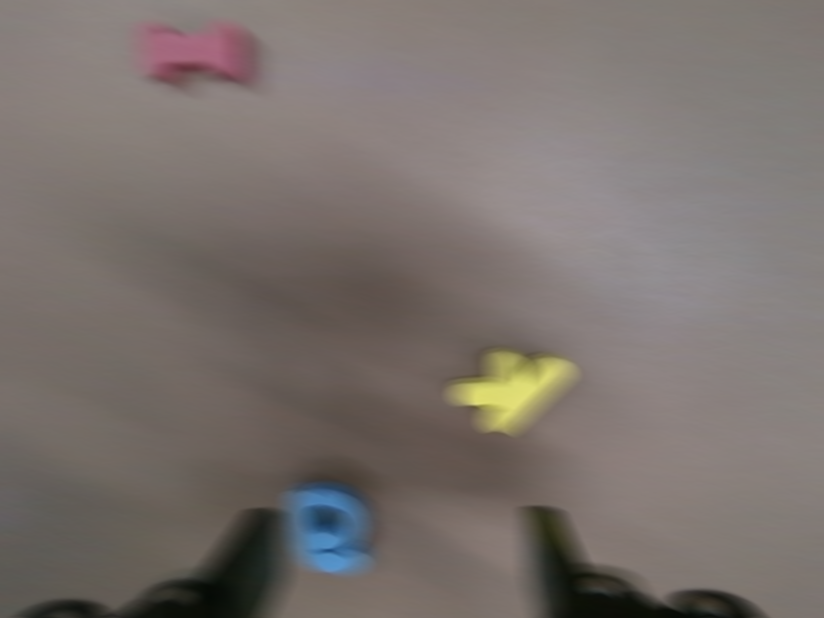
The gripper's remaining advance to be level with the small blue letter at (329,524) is 3.3cm.
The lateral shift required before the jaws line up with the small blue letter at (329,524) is 3.0cm to the left.
